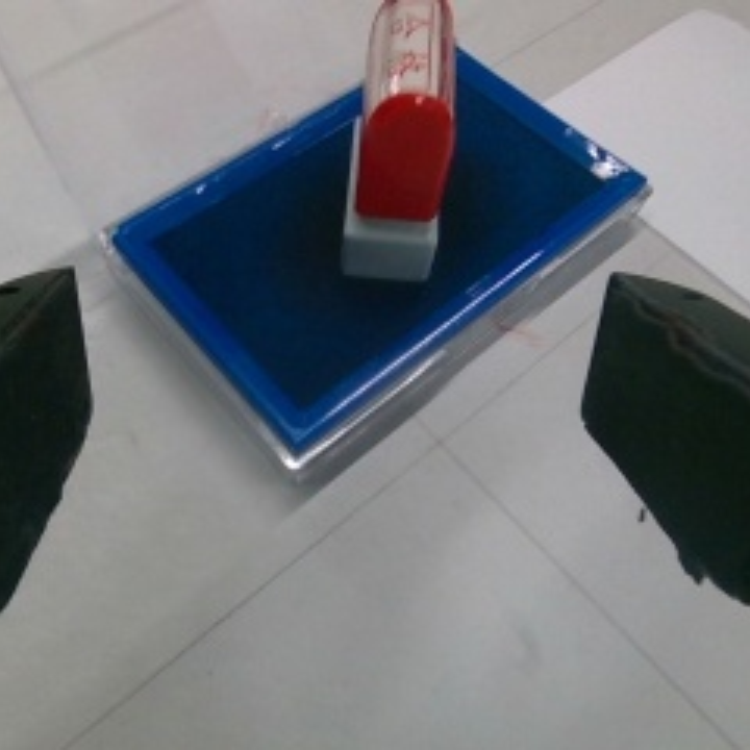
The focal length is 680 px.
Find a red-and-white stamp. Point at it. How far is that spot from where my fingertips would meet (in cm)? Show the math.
Where the fingertips would meet: at (323, 346), depth ≈ 10.8 cm
Red-and-white stamp: at (398, 142), depth ≈ 14.3 cm
Forward = object depth − fingertip depth = 14.3 − 10.8 = 3.5 cm
Right of the fingertips ≈ 1.7 cm
Down from the fingertips ≈ -4.5 cm
Straight-line distance = √(forward² + right² + down²) = √(3.5² + 1.7² + (-4.5)²) = 5.9 cm
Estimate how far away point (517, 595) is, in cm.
15.6
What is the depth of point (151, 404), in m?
0.179
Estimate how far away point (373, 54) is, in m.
0.149
